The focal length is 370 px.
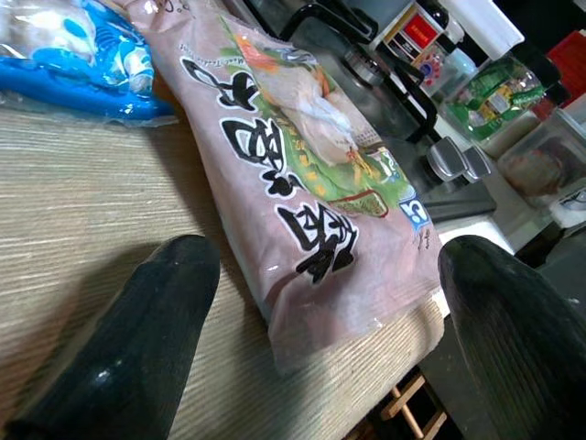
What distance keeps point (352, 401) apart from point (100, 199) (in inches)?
4.14

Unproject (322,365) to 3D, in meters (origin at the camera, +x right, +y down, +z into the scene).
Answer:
(0.009, 0.047, 0.124)

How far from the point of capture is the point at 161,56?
0.438 ft

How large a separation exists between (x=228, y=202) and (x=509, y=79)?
0.581 meters

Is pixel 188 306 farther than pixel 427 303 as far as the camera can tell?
No

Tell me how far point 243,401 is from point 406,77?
12.85 inches

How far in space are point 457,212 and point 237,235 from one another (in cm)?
22.9

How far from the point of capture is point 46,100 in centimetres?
10.1

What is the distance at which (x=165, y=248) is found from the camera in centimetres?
8.6

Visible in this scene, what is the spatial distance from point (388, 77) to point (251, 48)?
21.5 cm

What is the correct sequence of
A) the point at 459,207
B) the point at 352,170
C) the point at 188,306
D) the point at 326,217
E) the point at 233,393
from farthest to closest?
the point at 459,207 → the point at 352,170 → the point at 326,217 → the point at 233,393 → the point at 188,306

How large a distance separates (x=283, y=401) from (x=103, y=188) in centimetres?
8.1

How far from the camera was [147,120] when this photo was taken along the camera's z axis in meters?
0.127

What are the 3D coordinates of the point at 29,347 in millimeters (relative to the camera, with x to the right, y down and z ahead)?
(-54, 26, 76)

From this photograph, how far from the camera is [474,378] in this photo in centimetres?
8.1

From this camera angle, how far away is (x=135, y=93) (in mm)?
122

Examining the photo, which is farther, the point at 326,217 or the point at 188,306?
the point at 326,217

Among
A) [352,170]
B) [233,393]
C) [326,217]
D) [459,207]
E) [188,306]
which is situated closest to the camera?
[188,306]

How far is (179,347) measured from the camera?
7.4cm

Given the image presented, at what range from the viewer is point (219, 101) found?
13.2 centimetres

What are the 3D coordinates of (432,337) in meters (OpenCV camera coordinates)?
(0.068, 0.057, 0.184)

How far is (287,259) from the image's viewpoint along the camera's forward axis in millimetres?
116

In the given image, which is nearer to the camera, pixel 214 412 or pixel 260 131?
pixel 214 412
